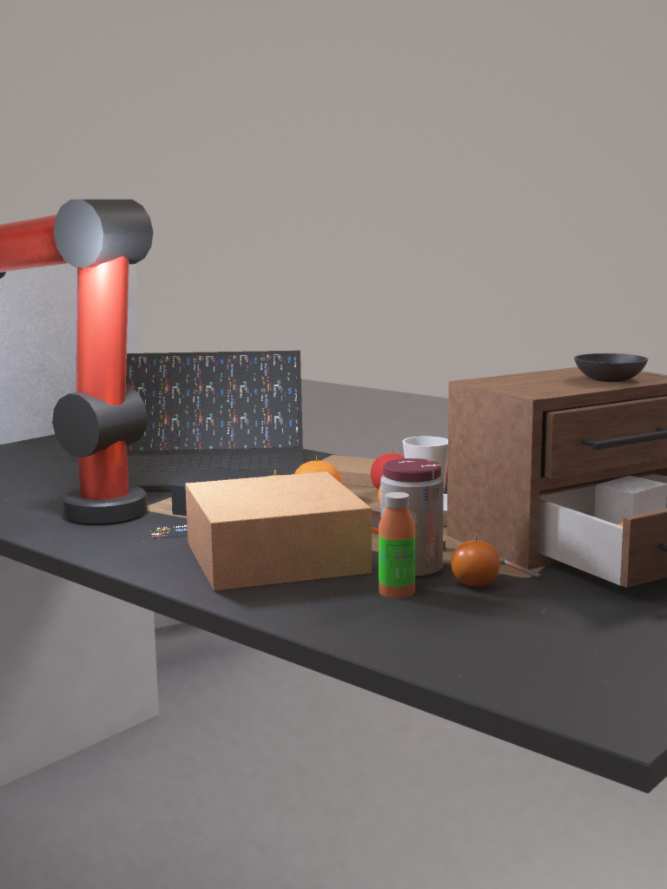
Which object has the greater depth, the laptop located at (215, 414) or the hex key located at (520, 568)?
The laptop is the farther one.
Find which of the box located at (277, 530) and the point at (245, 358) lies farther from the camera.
I'd go with the point at (245, 358).
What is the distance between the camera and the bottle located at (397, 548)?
Depth: 1.3 meters.
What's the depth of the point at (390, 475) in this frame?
The point at (390, 475) sits about 1.4 meters away.
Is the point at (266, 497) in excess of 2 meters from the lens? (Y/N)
N.
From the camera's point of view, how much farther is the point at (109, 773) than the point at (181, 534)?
0.8 meters more distance.
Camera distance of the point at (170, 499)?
The camera is 1.8 meters from the point at (170, 499).
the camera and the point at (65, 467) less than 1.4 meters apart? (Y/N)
N.
